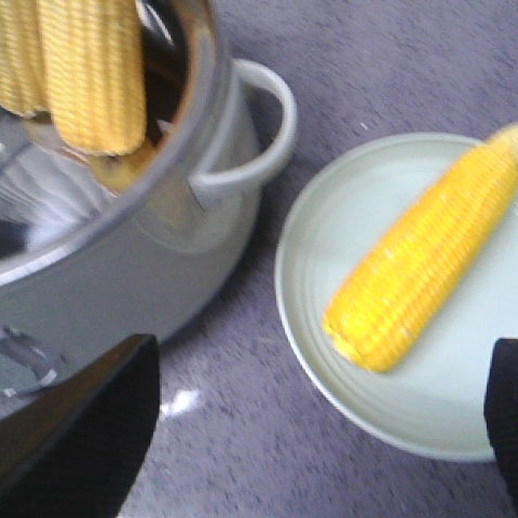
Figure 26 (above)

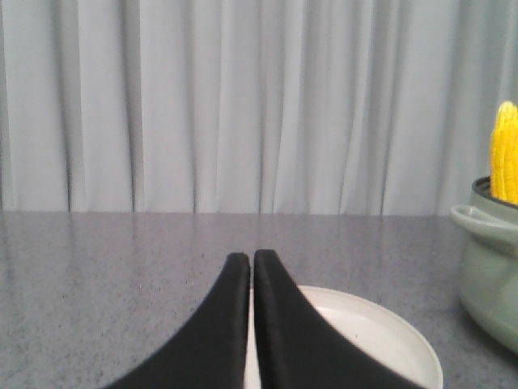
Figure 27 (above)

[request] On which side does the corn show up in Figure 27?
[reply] right
